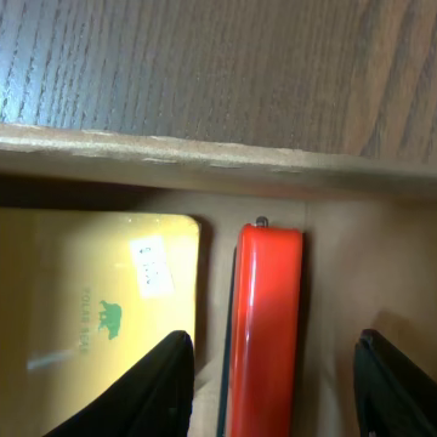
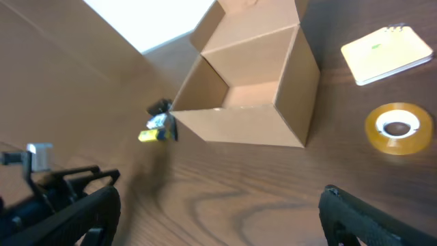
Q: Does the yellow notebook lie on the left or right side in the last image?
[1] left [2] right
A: 2
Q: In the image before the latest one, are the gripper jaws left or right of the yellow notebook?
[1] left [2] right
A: 2
